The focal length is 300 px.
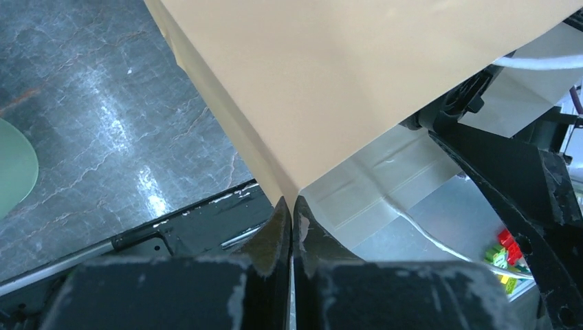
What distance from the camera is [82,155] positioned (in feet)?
0.987

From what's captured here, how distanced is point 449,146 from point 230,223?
29.3 cm

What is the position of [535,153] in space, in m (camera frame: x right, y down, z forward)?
(0.138, -0.007, 0.169)

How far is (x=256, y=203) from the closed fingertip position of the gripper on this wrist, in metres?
0.252

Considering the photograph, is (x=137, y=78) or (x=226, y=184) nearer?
(x=137, y=78)

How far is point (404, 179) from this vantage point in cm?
20.3

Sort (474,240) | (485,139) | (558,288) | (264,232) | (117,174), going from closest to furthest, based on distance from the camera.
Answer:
(264,232) → (558,288) → (485,139) → (117,174) → (474,240)

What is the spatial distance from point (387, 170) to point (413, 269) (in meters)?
0.178

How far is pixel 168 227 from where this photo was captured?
1.173ft

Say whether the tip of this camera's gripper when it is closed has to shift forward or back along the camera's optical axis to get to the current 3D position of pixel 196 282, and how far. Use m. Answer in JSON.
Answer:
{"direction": "back", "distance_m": 0.117}

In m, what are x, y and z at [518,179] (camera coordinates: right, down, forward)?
(0.117, 0.007, 0.156)

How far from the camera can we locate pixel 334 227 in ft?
0.631

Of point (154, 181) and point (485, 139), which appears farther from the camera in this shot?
point (154, 181)

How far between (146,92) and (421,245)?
20.18 inches

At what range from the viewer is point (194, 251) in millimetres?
376

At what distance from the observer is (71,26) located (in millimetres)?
267

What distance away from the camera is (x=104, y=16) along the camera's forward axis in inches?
10.79

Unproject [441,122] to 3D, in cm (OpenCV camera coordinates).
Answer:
(8.3, -2.5, 16.9)

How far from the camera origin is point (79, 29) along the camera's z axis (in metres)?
0.270

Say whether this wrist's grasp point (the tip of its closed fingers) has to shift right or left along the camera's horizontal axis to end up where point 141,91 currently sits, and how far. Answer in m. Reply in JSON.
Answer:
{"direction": "left", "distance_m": 0.157}

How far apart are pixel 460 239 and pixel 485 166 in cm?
51.5

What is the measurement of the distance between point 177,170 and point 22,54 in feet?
0.552

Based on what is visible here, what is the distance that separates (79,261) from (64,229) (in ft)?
0.141

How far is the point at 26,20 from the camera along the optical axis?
25.5cm

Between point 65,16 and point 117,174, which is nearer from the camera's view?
point 65,16

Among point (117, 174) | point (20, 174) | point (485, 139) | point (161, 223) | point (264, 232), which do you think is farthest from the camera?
point (161, 223)

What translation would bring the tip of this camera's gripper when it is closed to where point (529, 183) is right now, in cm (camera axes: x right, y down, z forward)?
(12.5, -0.9, 0.6)
